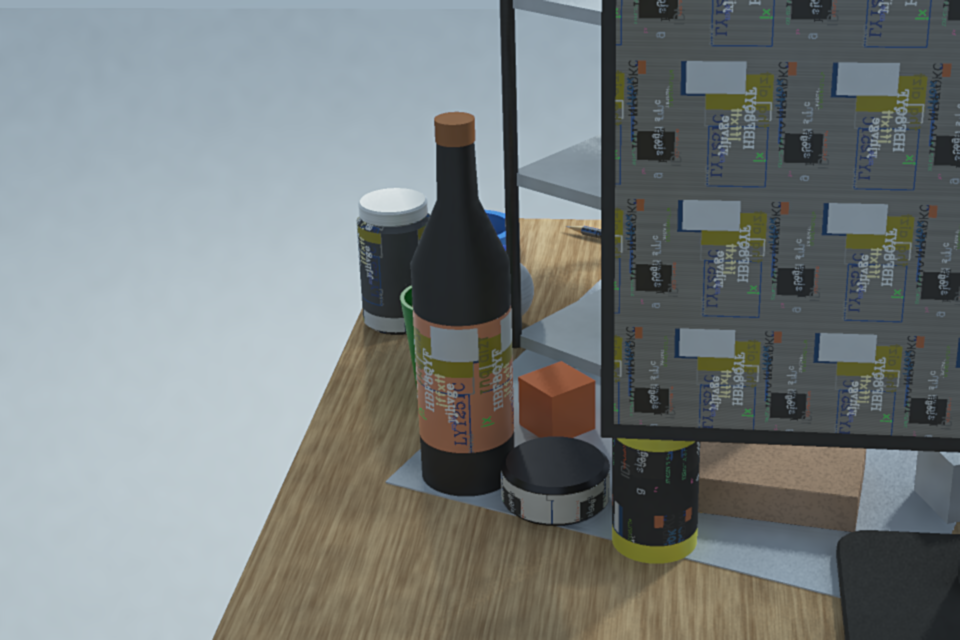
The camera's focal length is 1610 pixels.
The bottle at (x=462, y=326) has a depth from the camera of 1.21m.
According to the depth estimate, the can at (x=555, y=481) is 1.22m from the camera.
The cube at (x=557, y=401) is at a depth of 1.33m.
